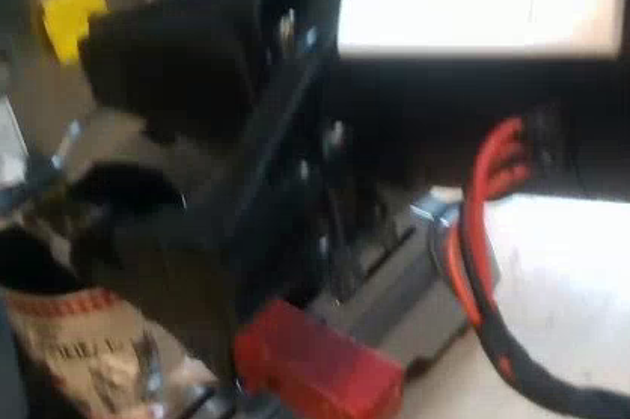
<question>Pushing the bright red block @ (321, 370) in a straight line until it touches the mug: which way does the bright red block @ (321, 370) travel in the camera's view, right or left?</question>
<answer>Left</answer>
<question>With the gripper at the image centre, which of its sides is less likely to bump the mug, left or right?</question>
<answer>Right</answer>
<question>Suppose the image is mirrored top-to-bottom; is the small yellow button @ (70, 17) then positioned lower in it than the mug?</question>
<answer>Yes</answer>
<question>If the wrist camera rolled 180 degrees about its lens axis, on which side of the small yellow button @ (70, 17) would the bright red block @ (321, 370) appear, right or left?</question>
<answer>Left</answer>
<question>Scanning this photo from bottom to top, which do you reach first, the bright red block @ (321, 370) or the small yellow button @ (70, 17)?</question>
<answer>The bright red block</answer>
